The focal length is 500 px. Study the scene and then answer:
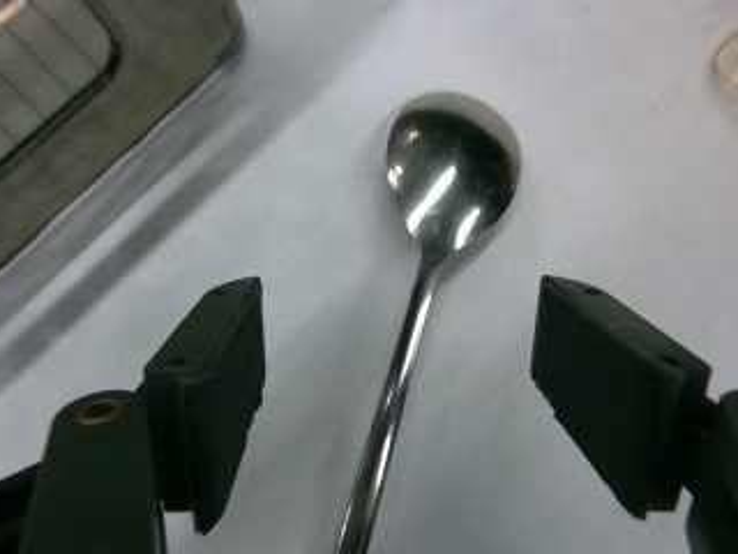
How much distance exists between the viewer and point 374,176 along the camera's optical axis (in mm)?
143

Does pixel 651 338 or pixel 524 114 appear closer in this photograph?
pixel 651 338

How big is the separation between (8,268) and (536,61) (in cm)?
16.1

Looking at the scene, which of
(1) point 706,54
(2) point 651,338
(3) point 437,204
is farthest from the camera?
(1) point 706,54

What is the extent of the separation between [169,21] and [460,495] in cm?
13.7

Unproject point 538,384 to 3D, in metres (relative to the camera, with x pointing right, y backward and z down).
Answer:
(0.034, -0.101, 0.022)

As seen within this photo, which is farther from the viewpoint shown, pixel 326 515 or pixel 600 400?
pixel 326 515

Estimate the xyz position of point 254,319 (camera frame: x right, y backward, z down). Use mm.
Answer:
(-21, -92, 8)

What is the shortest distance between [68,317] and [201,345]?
83 millimetres

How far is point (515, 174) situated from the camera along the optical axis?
5.50 inches

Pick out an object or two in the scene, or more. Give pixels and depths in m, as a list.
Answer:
- spoon (441,197): 0.131 m

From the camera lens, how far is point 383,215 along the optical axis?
0.142m

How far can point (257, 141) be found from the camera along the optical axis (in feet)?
0.467

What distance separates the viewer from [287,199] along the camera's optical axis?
14.1 cm

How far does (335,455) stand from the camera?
5.25 inches

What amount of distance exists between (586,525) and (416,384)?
0.195 ft

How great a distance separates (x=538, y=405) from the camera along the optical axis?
0.138 m

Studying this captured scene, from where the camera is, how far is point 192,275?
0.137m
